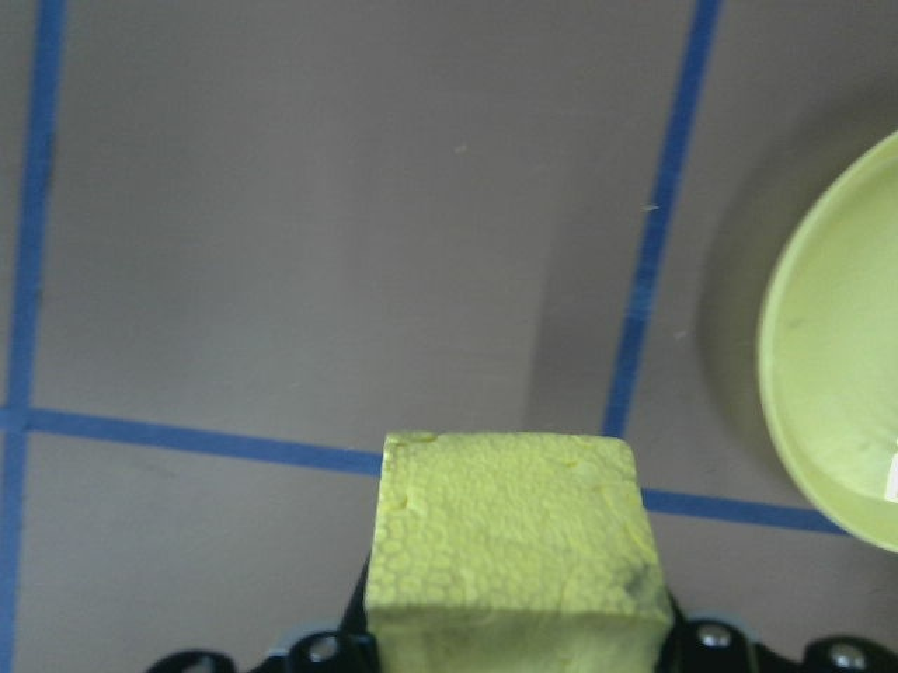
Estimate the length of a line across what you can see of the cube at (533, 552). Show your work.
True span ≈ 5.4 cm
Endpoints: (372, 552), (657, 552)
Span in pixels = 657 − 372 = 285 px
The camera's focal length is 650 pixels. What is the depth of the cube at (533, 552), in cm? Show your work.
Depth = focal length × true span ÷ span in pixels = 650 × 5.4 ÷ 285 = 12.3 cm
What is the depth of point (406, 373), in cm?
26.9
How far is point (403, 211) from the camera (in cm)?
25.8
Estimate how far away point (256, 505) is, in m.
0.275
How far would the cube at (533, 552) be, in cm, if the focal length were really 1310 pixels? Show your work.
Depth = focal length × true span ÷ span in pixels = 1310 × 5.4 ÷ 285 = 24.8 cm
